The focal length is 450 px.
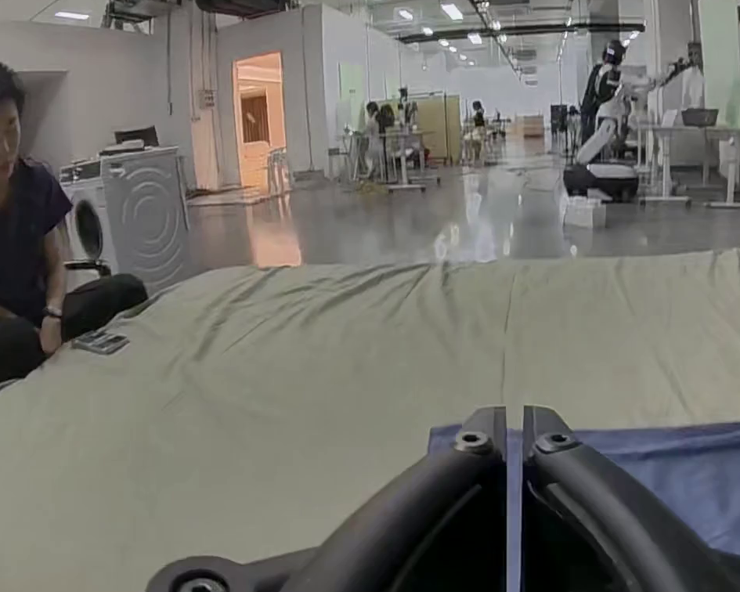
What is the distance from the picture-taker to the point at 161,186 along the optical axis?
2494 millimetres

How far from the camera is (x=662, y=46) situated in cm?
412.2

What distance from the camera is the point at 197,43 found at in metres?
6.650

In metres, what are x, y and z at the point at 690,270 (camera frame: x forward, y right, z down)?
(0.770, 0.666, -0.034)

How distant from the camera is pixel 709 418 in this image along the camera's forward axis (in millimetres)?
390

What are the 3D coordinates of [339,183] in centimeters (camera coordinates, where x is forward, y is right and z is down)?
(668.6, -50.0, -166.7)

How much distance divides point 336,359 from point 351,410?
146 millimetres

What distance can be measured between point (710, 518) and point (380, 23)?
850.5 cm

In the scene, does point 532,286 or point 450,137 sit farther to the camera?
point 450,137

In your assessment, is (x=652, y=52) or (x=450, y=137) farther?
(x=450, y=137)

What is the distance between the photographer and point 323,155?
6.998 m

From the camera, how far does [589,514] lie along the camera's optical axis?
2.64 inches

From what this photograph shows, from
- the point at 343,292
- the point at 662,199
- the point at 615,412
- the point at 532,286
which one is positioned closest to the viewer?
the point at 615,412

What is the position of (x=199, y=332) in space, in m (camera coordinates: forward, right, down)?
(0.871, -0.342, 0.079)

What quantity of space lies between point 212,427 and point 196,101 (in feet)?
25.189

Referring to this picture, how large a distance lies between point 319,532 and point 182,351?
0.513 metres

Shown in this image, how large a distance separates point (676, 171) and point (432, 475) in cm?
565.9

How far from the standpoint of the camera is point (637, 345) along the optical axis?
569 mm

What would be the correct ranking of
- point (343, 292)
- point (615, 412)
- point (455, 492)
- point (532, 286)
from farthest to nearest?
point (343, 292) → point (532, 286) → point (615, 412) → point (455, 492)

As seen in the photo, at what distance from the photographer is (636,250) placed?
2359mm

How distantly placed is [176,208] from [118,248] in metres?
0.478

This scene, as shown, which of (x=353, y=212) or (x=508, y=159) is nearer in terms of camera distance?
(x=353, y=212)

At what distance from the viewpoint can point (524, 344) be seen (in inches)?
25.45
